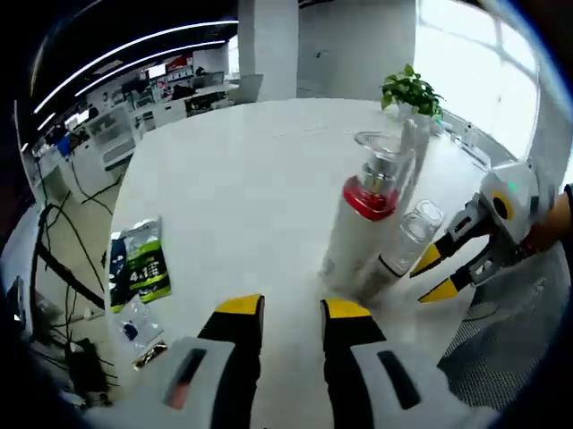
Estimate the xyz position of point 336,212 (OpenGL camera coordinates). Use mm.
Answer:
(75, 4, -300)

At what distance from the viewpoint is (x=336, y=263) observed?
0.580 ft

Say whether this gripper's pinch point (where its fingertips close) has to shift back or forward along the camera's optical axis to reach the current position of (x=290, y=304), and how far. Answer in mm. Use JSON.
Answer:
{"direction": "forward", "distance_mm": 68}

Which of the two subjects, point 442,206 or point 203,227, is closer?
point 203,227

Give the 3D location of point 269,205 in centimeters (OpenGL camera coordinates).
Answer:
(-3.4, 1.6, -30.7)

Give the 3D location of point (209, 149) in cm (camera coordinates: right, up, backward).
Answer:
(-22.0, 17.9, -46.6)

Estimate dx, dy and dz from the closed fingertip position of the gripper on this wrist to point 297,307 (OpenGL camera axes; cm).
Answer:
(1.1, -5.1, -6.6)

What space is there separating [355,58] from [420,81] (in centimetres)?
213.7

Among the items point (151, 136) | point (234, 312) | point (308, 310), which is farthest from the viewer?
point (151, 136)

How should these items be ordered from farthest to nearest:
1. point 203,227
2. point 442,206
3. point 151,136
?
1. point 151,136
2. point 442,206
3. point 203,227

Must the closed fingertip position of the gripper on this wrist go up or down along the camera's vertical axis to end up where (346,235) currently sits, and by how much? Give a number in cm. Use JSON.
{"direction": "up", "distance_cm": 3.4}

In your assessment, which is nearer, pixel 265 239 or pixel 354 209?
pixel 354 209

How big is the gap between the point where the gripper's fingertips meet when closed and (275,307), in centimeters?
8.4

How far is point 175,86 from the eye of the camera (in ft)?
5.086

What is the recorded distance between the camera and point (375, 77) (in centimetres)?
198.7

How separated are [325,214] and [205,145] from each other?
41.8cm

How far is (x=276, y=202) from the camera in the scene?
12.28 inches

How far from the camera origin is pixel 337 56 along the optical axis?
7.247 ft

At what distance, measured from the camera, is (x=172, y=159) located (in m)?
0.434

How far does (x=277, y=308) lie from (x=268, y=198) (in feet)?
0.605

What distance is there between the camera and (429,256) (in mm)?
170

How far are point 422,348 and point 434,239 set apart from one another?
19.3 centimetres

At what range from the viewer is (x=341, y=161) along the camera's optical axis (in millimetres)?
427

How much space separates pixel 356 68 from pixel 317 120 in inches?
99.74

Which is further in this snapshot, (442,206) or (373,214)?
(442,206)

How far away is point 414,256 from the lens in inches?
4.59

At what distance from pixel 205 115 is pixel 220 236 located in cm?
79.9
